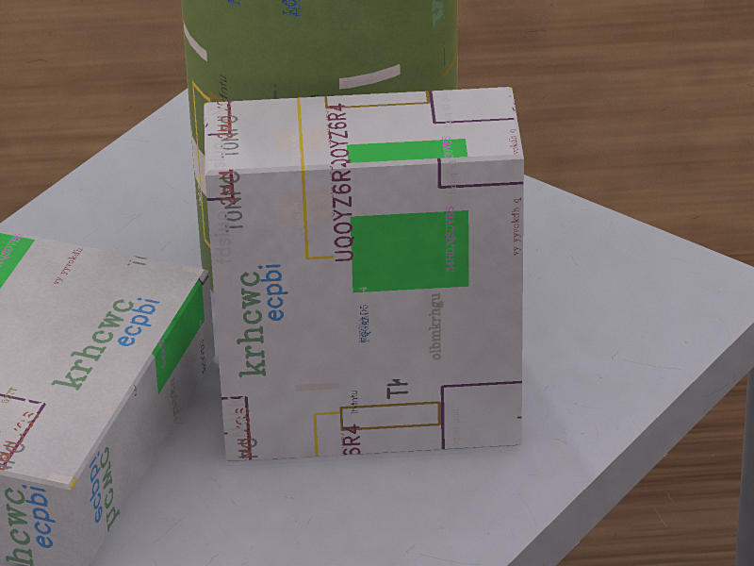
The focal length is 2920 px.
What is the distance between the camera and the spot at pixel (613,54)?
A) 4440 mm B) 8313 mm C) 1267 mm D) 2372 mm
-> C
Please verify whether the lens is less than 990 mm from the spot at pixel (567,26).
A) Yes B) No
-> B
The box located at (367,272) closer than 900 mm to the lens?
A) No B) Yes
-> B
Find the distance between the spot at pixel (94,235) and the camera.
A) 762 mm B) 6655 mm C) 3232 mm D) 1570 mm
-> A
